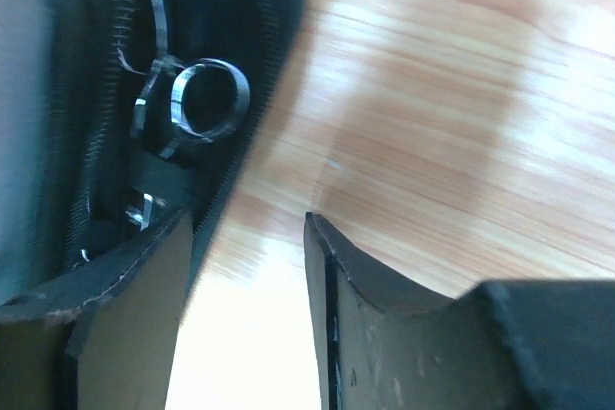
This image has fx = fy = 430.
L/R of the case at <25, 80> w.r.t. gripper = left
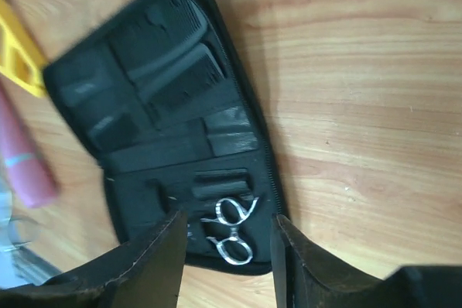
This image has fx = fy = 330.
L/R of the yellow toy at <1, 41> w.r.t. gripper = left
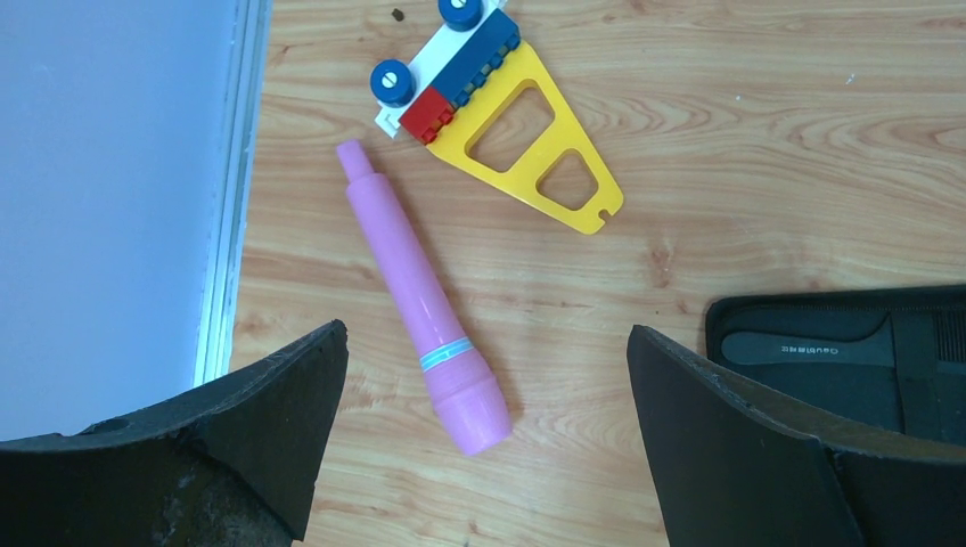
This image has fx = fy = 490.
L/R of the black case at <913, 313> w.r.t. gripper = right
